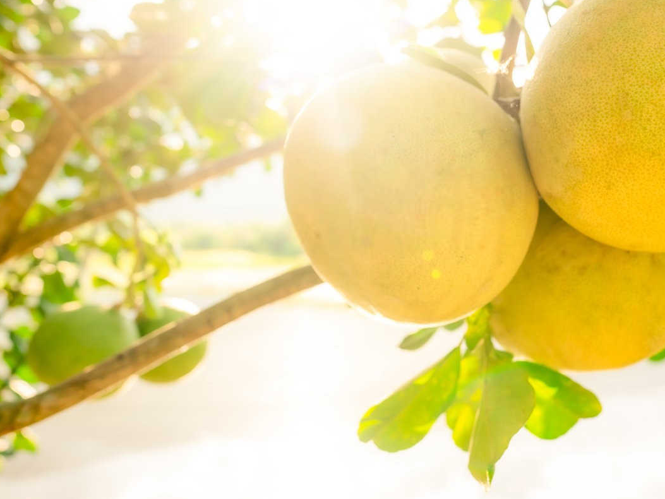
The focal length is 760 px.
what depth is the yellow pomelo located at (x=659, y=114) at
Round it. Approximately 40 centimetres.
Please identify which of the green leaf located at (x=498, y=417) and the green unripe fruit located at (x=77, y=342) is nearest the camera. The green leaf.
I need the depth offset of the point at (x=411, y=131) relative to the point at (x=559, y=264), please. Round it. Approximately -8 centimetres.
